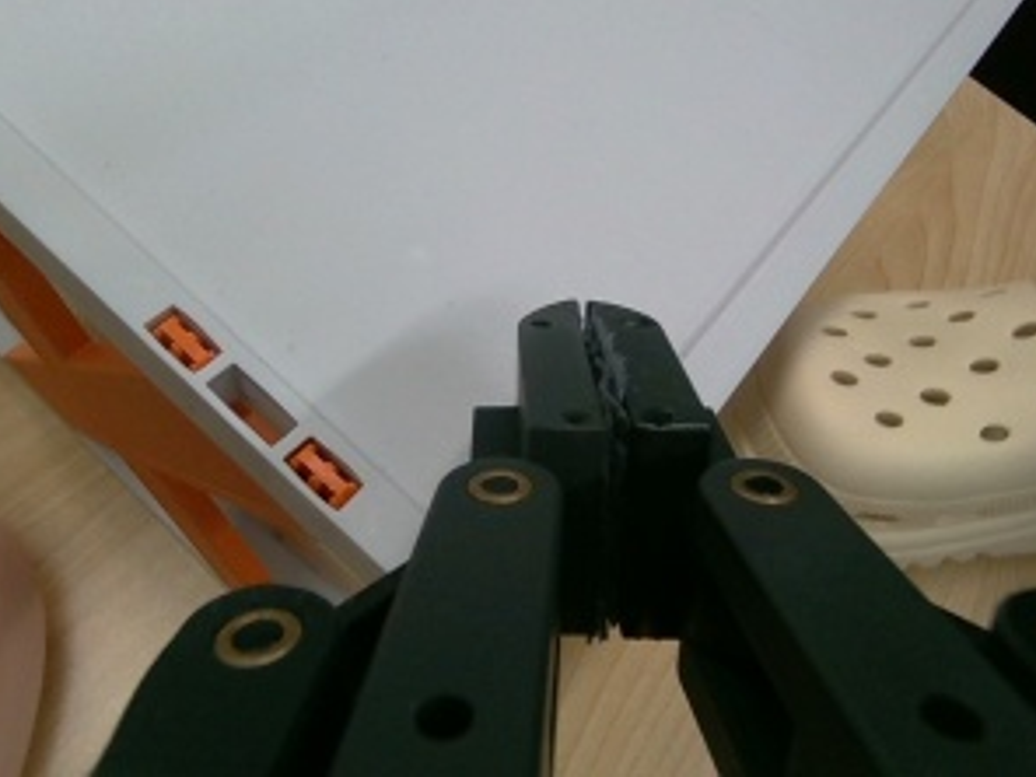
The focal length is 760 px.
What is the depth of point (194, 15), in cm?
12.7
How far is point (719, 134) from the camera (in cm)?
16.5
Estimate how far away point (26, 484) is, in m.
0.247
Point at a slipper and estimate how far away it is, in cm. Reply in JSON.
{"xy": [974, 407], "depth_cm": 24.9}
